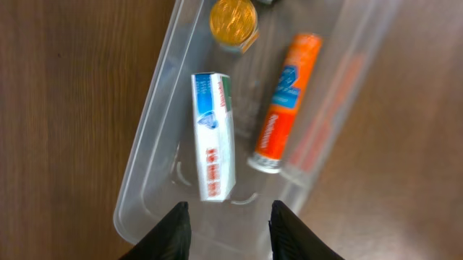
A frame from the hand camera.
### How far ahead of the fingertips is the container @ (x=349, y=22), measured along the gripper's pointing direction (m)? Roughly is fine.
Still 0.19 m.

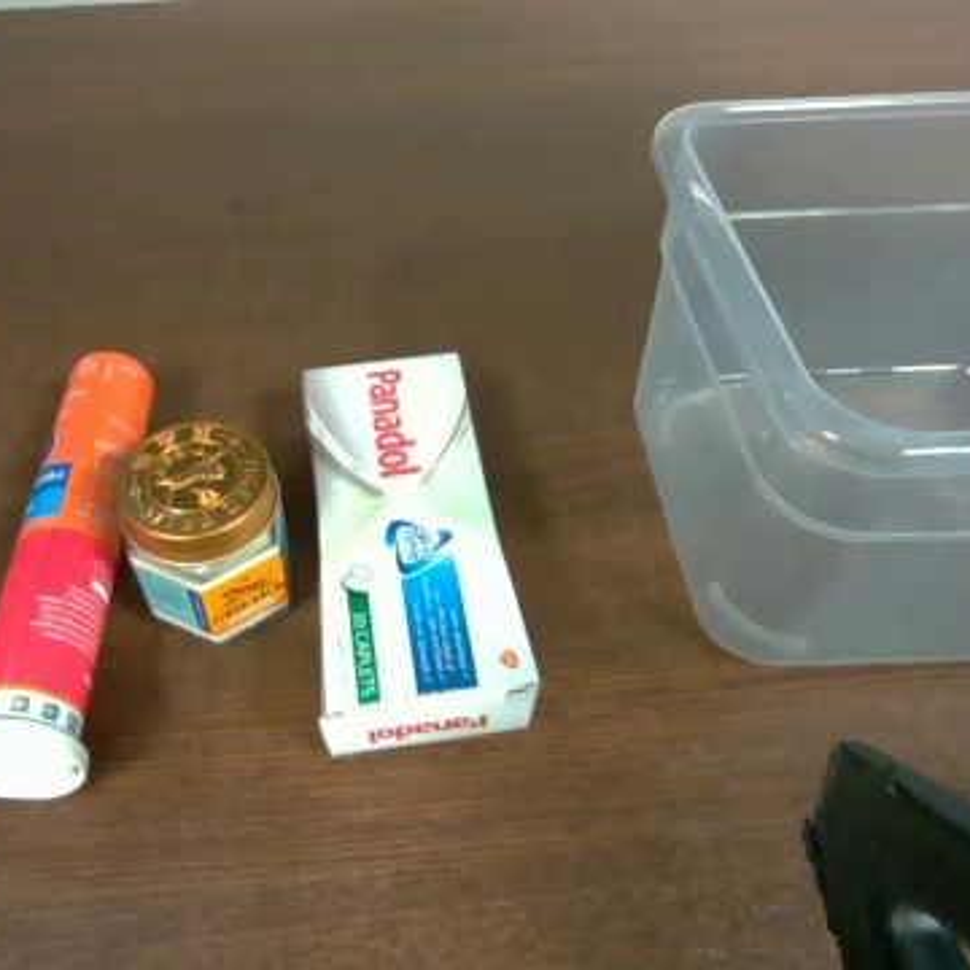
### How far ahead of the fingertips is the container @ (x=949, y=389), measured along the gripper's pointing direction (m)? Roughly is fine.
Still 0.22 m.

